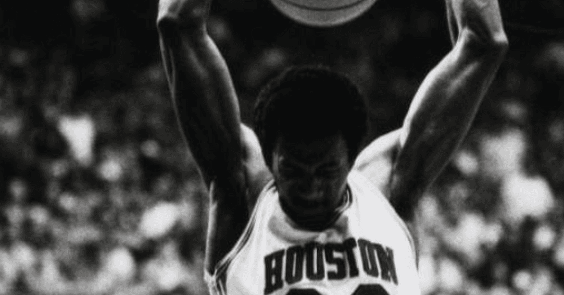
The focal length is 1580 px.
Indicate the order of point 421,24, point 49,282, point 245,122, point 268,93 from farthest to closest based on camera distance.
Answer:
point 421,24 → point 245,122 → point 49,282 → point 268,93

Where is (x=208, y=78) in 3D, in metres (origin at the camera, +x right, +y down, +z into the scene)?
(-0.20, -0.19, 4.28)

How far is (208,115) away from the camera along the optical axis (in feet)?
14.1

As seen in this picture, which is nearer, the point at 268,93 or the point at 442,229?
the point at 268,93

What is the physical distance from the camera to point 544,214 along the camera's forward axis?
16.0 m

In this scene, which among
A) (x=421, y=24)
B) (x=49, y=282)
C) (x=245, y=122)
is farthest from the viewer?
(x=421, y=24)

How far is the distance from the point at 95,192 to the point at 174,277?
1.36 metres

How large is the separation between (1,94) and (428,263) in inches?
174

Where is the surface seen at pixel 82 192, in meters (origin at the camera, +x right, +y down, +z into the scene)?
(-1.84, 0.41, 14.56)

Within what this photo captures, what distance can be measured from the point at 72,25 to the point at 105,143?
218 cm

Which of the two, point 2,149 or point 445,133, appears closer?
point 445,133

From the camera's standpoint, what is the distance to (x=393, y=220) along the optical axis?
4443 millimetres

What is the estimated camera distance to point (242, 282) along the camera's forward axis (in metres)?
4.31

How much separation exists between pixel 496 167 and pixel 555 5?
262 cm

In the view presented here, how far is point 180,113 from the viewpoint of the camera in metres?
4.29

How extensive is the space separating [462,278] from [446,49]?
16.7 ft

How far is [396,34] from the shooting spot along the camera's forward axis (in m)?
18.9

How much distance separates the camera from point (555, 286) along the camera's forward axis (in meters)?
14.9

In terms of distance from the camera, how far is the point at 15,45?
1639 centimetres

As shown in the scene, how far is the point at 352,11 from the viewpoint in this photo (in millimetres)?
4748

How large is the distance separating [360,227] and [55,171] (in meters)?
10.5

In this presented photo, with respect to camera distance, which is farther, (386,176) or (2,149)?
(2,149)

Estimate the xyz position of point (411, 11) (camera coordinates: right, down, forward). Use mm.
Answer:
(1580, -1659, 19244)
